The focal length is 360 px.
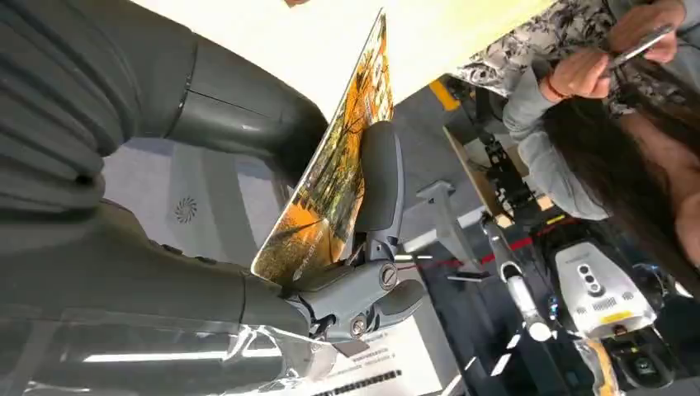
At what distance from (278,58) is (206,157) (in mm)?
921

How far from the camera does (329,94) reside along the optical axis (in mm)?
538

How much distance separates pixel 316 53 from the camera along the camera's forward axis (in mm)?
453

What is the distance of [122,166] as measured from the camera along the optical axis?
5.559ft

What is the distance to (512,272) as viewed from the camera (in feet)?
5.720

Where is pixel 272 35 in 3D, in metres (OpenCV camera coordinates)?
(-0.089, -0.188, 0.406)

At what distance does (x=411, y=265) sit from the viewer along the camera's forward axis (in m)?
6.272

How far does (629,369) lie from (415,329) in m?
3.791

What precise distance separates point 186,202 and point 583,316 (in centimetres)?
167.5

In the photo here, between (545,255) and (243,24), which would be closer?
(243,24)

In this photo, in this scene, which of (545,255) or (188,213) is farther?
(545,255)

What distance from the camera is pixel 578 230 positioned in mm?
1654

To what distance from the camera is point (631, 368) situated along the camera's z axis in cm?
152.5

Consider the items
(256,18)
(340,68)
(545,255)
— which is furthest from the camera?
(545,255)

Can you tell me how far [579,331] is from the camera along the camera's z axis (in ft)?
5.111

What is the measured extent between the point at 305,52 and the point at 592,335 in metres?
1.726

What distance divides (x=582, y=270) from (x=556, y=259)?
106 mm

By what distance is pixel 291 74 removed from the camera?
472 mm

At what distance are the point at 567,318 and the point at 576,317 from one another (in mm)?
54

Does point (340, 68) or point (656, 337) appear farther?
point (656, 337)

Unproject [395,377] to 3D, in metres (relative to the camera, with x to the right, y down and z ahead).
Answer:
(0.651, 2.555, 5.126)

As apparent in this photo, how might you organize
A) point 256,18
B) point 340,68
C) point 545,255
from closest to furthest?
1. point 256,18
2. point 340,68
3. point 545,255

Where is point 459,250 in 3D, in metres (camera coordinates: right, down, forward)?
(1.055, 0.485, 3.464)
